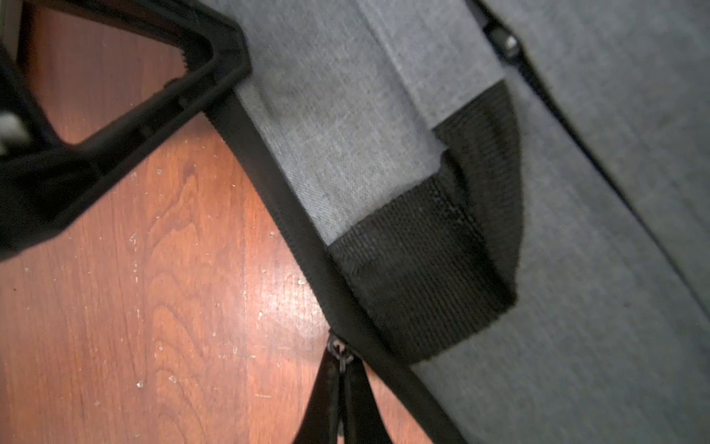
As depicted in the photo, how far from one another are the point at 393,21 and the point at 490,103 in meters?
0.037

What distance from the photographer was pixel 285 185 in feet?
0.332

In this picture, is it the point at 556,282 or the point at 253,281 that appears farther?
the point at 253,281

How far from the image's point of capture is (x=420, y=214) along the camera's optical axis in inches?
3.06

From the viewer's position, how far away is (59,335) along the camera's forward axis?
15.6 cm

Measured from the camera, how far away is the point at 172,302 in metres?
0.135

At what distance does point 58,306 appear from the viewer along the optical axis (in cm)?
15.3

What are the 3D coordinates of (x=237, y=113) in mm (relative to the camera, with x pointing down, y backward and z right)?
(-40, -101, -45)

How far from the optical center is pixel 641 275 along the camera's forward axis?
0.225 ft

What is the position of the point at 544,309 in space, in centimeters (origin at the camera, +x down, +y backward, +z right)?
(2.5, -7.3, 5.8)

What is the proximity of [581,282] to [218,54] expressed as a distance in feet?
0.413

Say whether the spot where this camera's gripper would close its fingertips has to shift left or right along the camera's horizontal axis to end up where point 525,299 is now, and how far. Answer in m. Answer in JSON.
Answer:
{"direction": "right", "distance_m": 0.052}

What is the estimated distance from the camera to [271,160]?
0.331ft

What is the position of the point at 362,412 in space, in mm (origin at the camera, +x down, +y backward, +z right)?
(46, -64, 4)

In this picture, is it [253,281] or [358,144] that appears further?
[253,281]

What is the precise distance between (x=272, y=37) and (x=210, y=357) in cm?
14.3

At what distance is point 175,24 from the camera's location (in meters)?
0.072

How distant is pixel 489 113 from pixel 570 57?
25 millimetres

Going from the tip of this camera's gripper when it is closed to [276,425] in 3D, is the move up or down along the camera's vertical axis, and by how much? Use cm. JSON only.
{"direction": "down", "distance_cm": 4.8}

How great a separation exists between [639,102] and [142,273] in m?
0.211

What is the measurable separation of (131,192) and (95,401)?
0.419ft

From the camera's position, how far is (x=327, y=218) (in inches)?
3.78

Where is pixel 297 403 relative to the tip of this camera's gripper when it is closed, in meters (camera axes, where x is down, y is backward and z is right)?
(0.034, -0.028, -0.025)

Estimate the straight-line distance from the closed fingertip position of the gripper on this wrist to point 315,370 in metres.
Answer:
0.034
